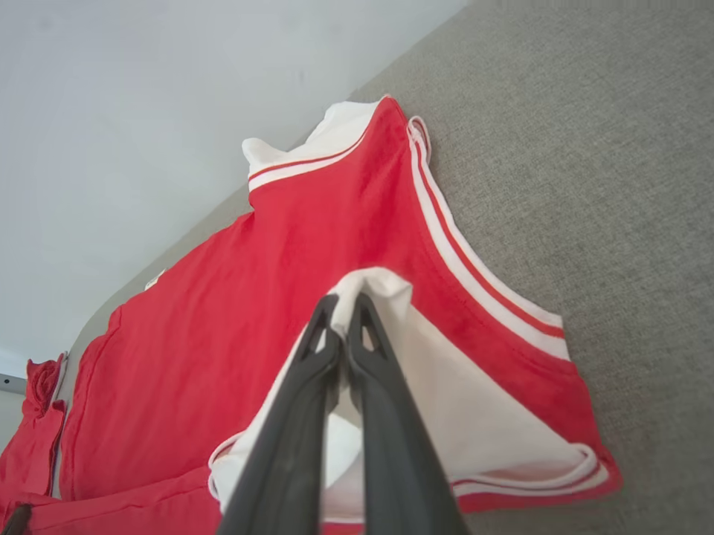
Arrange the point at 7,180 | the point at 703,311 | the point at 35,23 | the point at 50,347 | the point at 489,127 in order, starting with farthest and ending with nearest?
the point at 50,347 → the point at 7,180 → the point at 35,23 → the point at 489,127 → the point at 703,311

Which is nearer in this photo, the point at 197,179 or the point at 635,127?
the point at 635,127

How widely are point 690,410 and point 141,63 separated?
0.560 m

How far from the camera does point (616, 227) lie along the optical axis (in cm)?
14.0

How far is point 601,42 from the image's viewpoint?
18.2 centimetres

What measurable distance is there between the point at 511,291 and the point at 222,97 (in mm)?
461

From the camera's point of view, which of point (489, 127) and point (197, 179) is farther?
point (197, 179)

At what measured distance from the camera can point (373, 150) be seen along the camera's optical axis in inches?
8.82

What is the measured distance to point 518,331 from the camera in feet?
0.472

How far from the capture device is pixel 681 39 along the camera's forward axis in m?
0.159

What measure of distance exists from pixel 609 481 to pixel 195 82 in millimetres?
532

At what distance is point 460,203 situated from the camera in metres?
0.184

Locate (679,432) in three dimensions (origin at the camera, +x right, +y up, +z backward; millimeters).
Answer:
(99, -51, -109)

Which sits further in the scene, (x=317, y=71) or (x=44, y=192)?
(x=44, y=192)

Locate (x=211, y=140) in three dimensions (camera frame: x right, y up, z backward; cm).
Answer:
(-20.7, 18.2, -51.7)

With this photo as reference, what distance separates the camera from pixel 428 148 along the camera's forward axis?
0.692ft

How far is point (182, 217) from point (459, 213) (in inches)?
22.45

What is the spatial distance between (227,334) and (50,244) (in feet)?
2.077

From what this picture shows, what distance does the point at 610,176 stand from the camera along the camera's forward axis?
0.149m

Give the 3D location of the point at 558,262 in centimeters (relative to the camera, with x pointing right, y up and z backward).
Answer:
(8.1, 0.2, -14.6)

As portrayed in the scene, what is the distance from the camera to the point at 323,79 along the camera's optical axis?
46.5cm

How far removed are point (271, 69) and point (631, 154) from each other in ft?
1.383

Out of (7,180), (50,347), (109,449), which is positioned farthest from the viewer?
(50,347)
